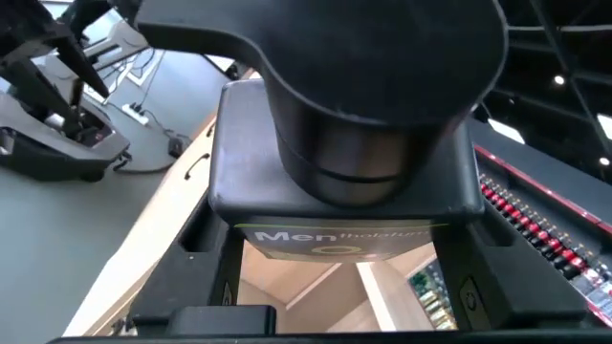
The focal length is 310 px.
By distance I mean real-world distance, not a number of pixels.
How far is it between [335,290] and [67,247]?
107.5 centimetres

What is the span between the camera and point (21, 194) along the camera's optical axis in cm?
120.4

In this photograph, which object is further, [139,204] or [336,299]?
[139,204]

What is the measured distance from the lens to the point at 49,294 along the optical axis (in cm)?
103.4

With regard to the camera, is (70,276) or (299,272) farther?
(70,276)

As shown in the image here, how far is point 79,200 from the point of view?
4.574 ft

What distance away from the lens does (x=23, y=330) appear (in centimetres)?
92.1

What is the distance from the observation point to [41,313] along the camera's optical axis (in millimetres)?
983

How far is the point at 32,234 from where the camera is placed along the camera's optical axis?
1.130 metres

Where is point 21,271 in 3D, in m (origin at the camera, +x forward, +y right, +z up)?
(1.021, -0.930, -0.336)

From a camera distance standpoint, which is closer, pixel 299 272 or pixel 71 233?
pixel 299 272

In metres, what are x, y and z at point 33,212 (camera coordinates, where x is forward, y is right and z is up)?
(1.196, -1.042, -0.164)

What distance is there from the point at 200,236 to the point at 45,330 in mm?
1257

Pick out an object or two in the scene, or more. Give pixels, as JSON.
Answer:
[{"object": "bottle", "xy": [345, 200]}]

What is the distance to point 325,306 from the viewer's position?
796 mm

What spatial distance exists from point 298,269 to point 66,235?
41.17 inches

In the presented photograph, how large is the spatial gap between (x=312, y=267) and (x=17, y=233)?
42.86 inches

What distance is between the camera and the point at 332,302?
79.3cm
